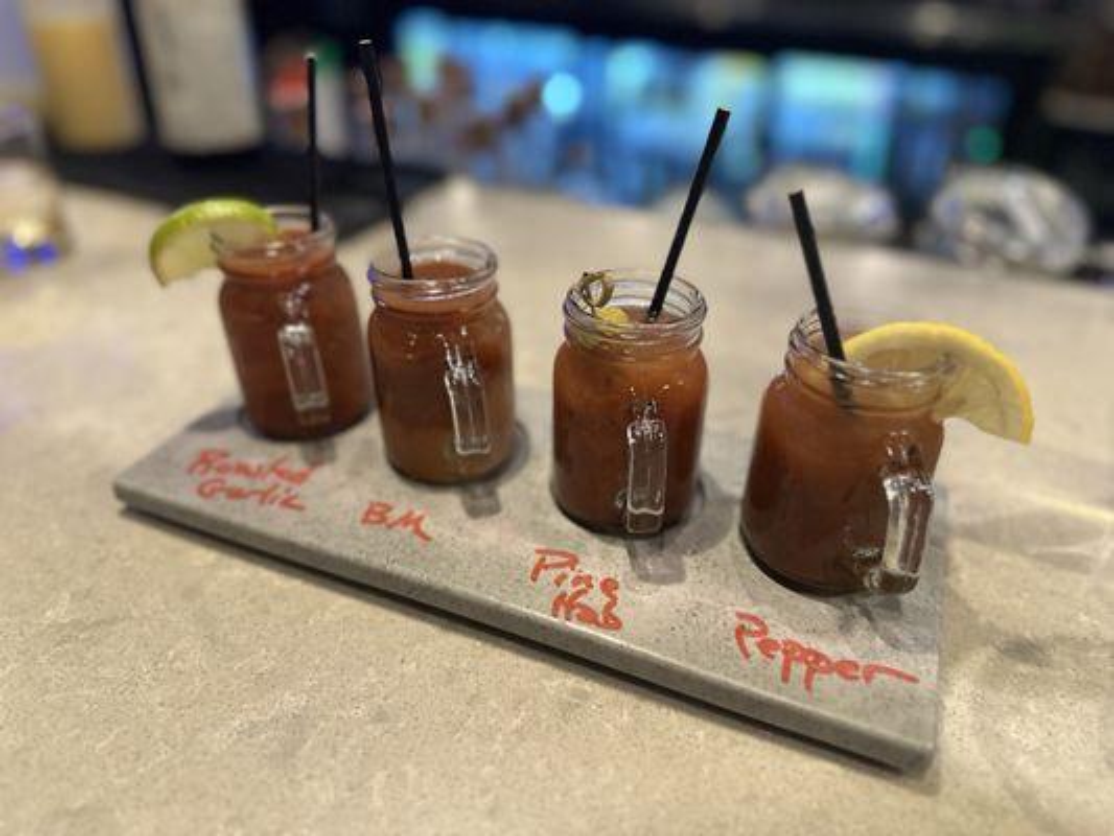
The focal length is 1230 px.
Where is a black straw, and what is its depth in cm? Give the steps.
Pixel: (385, 151)
Edges: (364, 40), (408, 276)
Span in the image = sqrt((408 - 364)**2 + (276 - 40)**2) = 240 px
Actual span ~ 7.9 cm
Distance from the camera = focal length * actual span / span in the image = 1230 * 7.9 / 240 = 40.5 cm
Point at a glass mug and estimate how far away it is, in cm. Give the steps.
Pixel: (843, 471)
Edges: (834, 592), (851, 316)
Span in the image = sqrt((851 - 834)**2 + (592 - 316)**2) = 277 px
Actual span ~ 9.0 cm
Distance from the camera = focal length * actual span / span in the image = 1230 * 9.0 / 277 = 40.0 cm
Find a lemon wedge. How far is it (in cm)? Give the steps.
Pixel: (966, 377)
Edges: (864, 331), (1031, 414)
Span in the image = sqrt((1031 - 864)**2 + (414 - 331)**2) = 186 px
Actual span ~ 6.0 cm
Distance from the camera = focal length * actual span / span in the image = 1230 * 6.0 / 186 = 39.7 cm
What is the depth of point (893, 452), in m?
0.39
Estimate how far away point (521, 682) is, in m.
0.41
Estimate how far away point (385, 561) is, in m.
0.43
